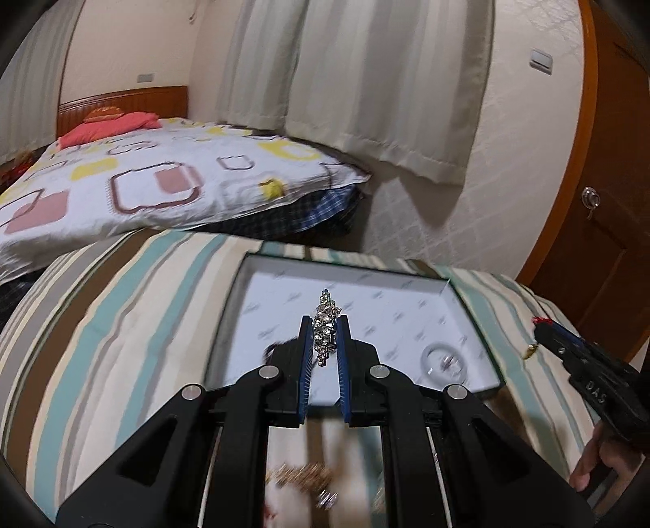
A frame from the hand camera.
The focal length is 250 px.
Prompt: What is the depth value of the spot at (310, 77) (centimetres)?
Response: roughly 89.1 cm

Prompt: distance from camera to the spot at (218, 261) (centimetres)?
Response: roughly 36.5 cm

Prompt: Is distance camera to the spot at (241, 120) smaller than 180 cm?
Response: yep

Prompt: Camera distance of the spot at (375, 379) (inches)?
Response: roughly 2.8 in

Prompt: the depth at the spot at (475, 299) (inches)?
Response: roughly 15.8 in

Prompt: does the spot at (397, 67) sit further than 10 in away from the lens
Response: yep

